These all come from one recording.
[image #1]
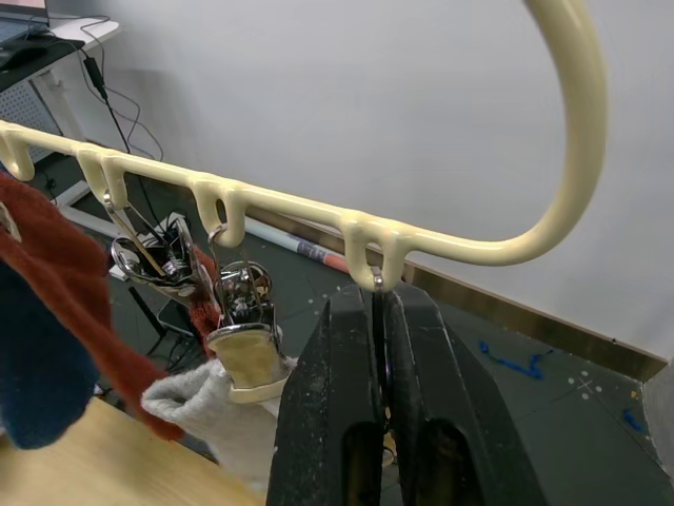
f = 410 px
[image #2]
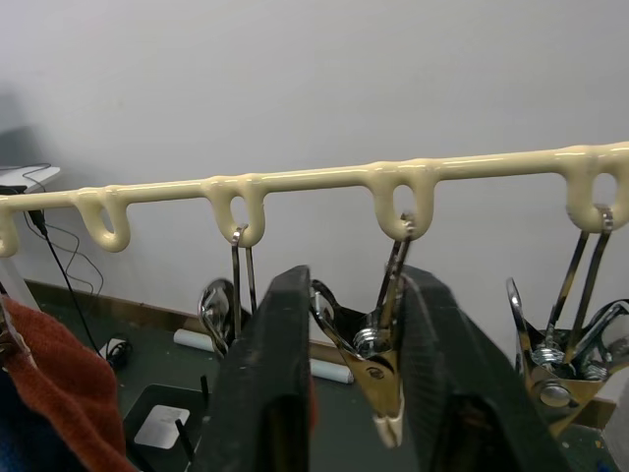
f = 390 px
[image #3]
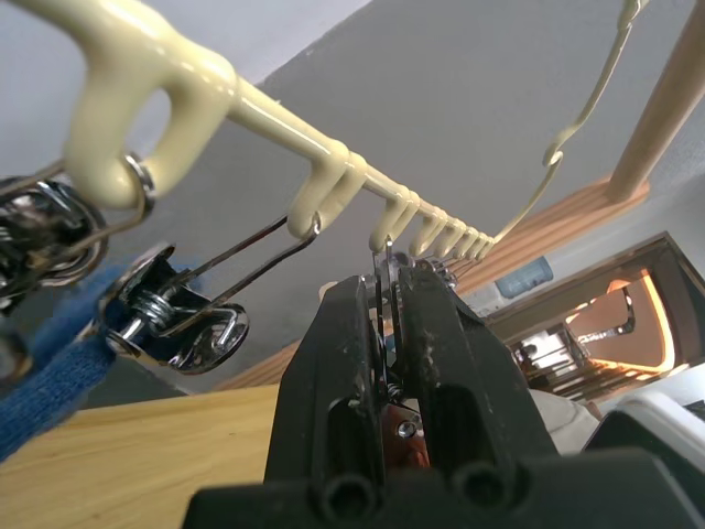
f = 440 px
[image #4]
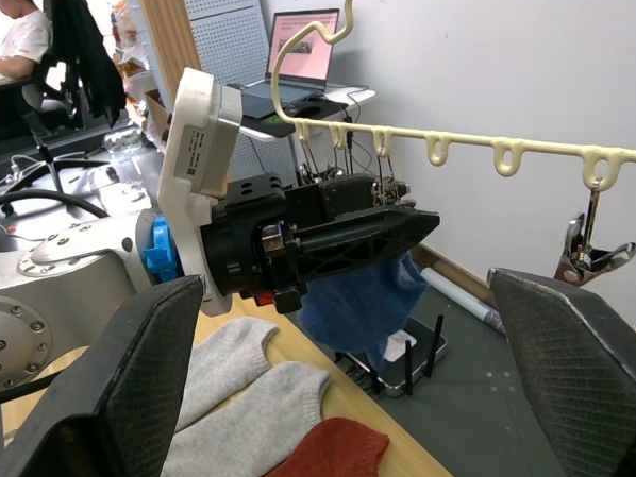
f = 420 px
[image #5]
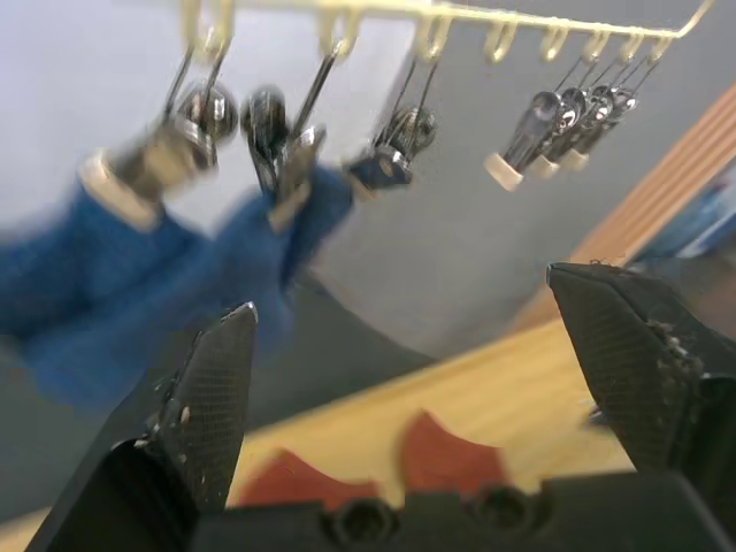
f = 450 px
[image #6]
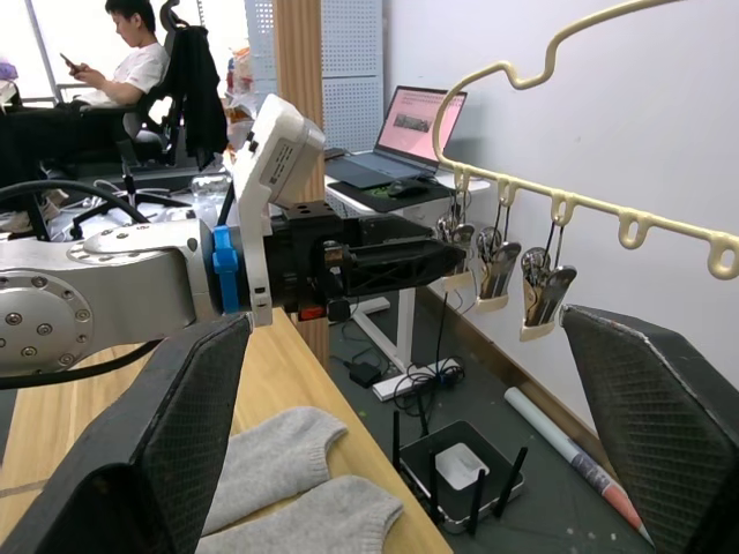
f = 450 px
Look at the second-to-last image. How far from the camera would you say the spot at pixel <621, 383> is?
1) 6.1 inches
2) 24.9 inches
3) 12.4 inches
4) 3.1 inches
4)
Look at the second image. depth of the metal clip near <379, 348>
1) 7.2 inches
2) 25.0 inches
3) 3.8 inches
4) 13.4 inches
3)
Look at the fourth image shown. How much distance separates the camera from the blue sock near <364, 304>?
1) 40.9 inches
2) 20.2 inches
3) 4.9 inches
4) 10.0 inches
4)
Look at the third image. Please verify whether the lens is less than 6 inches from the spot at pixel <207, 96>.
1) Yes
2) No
1)
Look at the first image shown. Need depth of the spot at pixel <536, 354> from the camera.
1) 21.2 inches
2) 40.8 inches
2)
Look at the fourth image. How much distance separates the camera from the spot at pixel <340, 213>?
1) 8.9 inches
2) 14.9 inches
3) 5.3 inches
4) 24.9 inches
1)
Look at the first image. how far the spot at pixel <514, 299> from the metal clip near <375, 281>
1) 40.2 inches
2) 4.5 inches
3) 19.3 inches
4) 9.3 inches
1)
